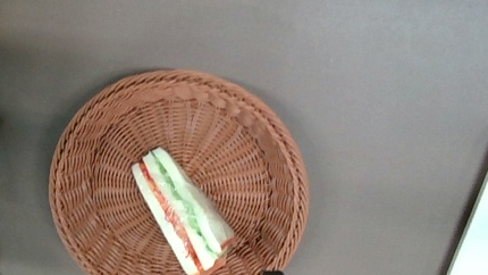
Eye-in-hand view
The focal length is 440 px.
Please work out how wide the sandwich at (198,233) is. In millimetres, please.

62mm

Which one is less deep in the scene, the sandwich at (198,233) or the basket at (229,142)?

the sandwich

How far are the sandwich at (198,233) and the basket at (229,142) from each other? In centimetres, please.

12.0cm

